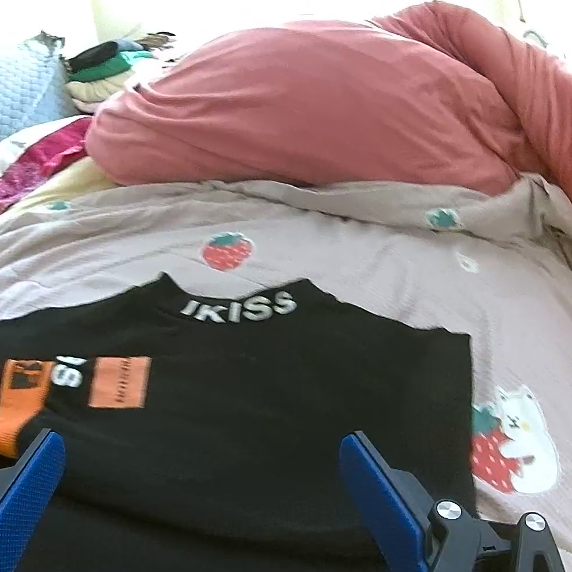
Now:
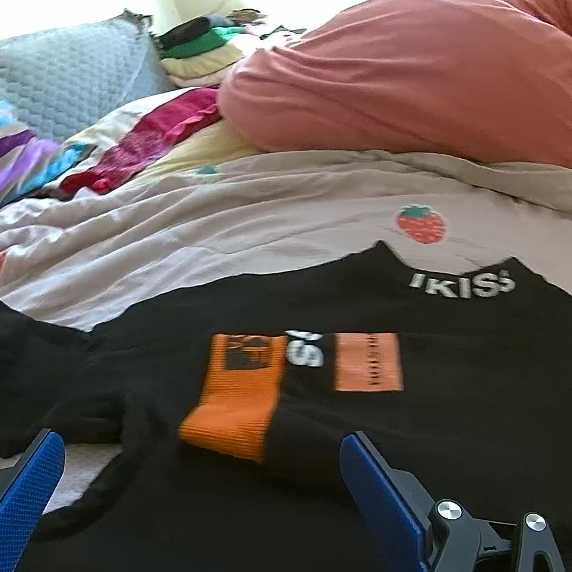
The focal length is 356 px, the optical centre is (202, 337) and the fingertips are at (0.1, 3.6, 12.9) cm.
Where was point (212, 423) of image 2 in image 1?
out of view
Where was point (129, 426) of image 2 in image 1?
out of view
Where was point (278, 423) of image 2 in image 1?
[27, 432]
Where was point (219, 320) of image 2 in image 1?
[19, 347]
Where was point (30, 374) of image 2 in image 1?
out of view
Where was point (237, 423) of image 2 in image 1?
[2, 430]
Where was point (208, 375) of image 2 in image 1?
out of view
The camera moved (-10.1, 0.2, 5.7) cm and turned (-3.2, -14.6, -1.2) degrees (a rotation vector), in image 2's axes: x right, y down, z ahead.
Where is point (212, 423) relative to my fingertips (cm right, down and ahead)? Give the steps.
In image 1: out of view, so can't triangulate
Depth by eye ~ 19.4 cm
Right of the camera = (x - centre x) * depth / focal length = (212 - 202) * 19.4 / 356 = 0.5 cm
Down from the camera = (y - centre y) * depth / focal length = (423 - 337) * 19.4 / 356 = 4.7 cm
Offset = (right, down, depth) - fingertips = (0.5, 4.7, 19.4) - (0.1, 3.6, 12.9) = (0.4, 1.1, 6.5) cm
Between the fingers? no
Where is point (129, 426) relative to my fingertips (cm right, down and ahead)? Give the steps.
In image 1: out of view, so can't triangulate
Depth by eye ~ 20.3 cm
Right of the camera ~ -4.4 cm
Down from the camera ~ 5.2 cm
Offset = (right, down, depth) - fingertips = (-4.4, 5.2, 20.3) - (0.1, 3.6, 12.9) = (-4.5, 1.6, 7.4) cm
Between the fingers? no
